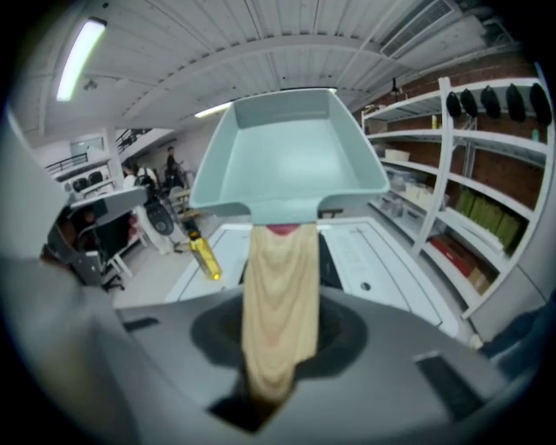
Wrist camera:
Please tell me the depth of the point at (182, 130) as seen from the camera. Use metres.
That's 3.985 metres.
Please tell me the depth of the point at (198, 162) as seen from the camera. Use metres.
That's 4.848 metres.
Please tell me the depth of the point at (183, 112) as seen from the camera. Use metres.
That's 2.639 metres.
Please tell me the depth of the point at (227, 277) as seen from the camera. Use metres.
That's 0.369 metres.
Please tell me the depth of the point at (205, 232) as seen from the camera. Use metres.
That's 2.125 metres.
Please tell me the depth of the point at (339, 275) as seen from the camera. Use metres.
That's 0.251 metres.
